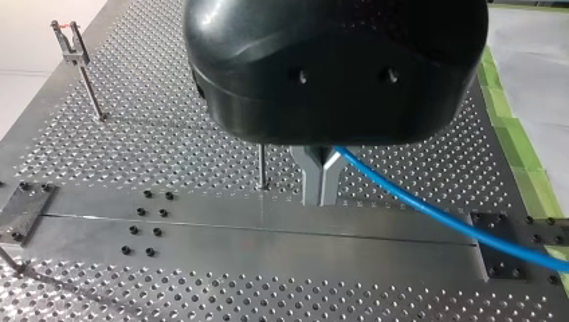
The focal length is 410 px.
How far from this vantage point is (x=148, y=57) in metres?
0.799

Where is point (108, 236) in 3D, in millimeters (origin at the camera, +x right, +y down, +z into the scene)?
(-230, 86, 524)

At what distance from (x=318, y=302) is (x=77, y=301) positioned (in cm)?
27.6

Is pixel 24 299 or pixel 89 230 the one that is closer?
pixel 24 299

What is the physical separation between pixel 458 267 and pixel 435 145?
0.220m

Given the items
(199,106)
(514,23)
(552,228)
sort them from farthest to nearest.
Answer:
1. (514,23)
2. (199,106)
3. (552,228)

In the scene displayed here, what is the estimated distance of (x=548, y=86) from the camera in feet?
2.563

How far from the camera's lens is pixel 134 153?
2.047ft

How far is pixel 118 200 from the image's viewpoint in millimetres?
564

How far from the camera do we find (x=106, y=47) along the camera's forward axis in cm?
81.6

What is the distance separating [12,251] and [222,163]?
0.288m

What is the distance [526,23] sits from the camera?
3.097 ft

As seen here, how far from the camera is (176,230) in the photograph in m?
0.534

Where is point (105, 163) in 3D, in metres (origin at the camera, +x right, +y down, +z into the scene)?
(-0.272, -0.010, 0.609)

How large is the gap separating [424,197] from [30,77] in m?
1.918

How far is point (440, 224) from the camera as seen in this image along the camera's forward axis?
0.554 m
